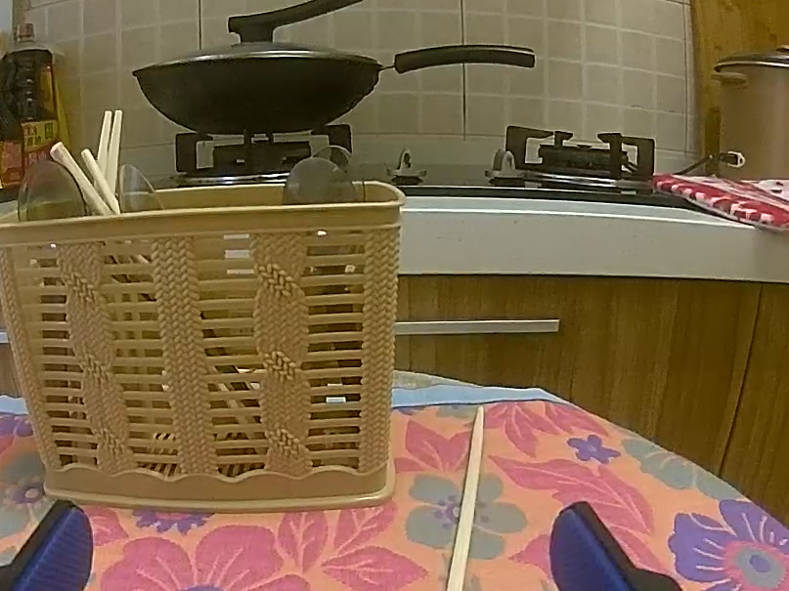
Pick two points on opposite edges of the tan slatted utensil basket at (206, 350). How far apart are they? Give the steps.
Real size ≈ 16.2 cm
Edge pixels: (196, 189), (201, 509)
Size in the image = √((201 - 196)² + (509 - 189)²) = 320 px
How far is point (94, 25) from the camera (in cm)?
90.6
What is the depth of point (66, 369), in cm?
26.1
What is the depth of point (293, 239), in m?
0.236
